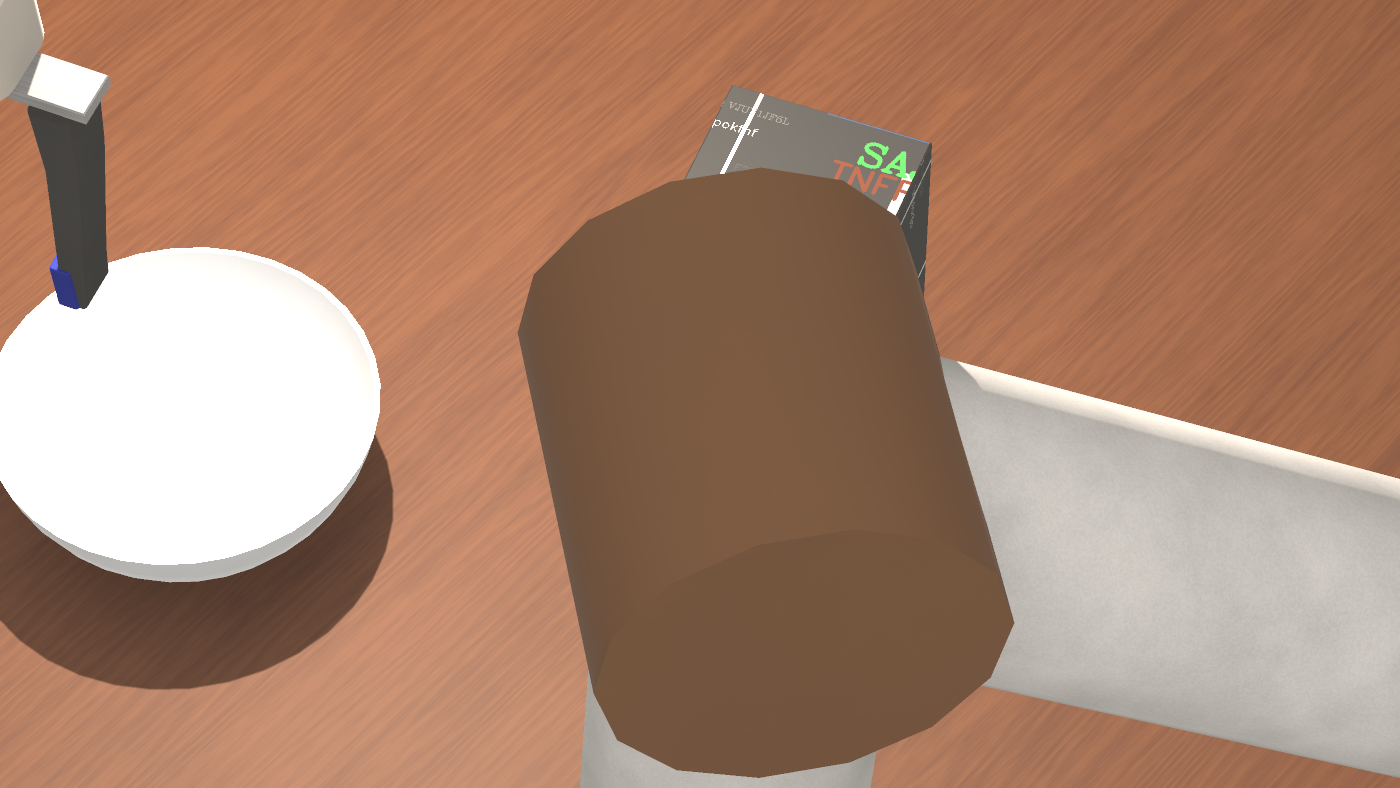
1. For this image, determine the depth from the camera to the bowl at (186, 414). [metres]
2.13
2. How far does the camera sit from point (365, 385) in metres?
2.08
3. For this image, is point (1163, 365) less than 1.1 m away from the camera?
Nope.
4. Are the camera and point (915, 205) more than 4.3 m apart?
Nope.
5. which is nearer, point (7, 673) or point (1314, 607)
point (1314, 607)
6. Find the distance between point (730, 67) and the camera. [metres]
2.26
